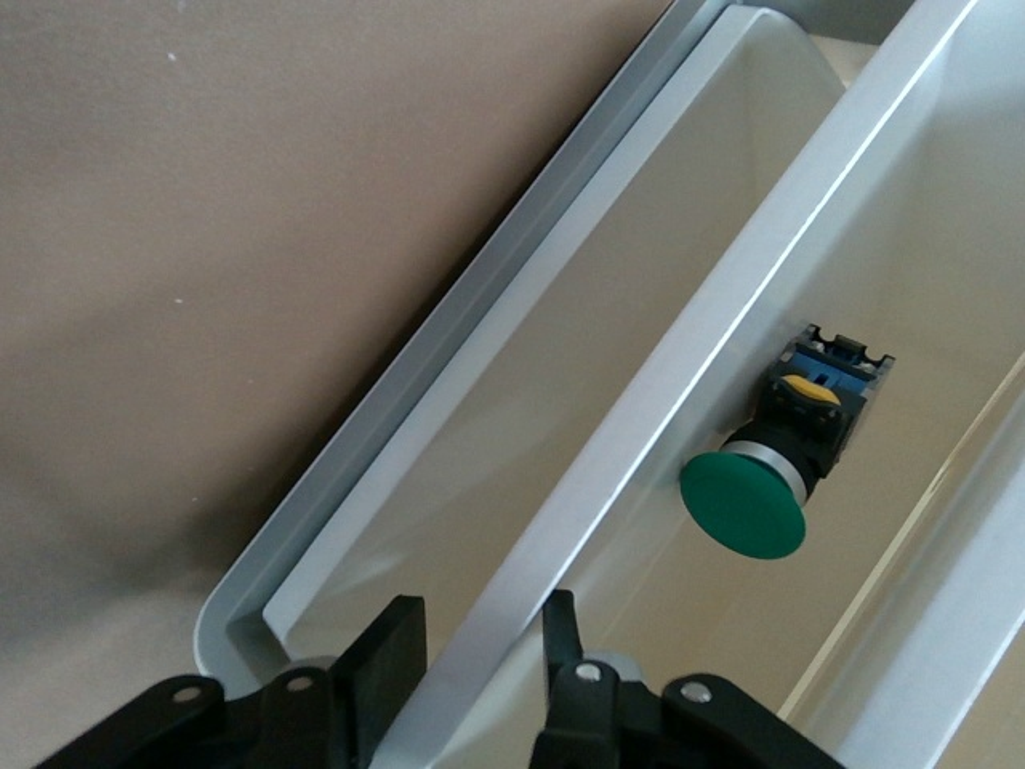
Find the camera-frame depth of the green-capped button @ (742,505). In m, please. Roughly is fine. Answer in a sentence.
Along the camera's viewing axis, the green-capped button @ (742,505) is 0.18 m out.
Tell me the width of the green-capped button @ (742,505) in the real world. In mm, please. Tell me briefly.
The breadth of the green-capped button @ (742,505) is about 39 mm.
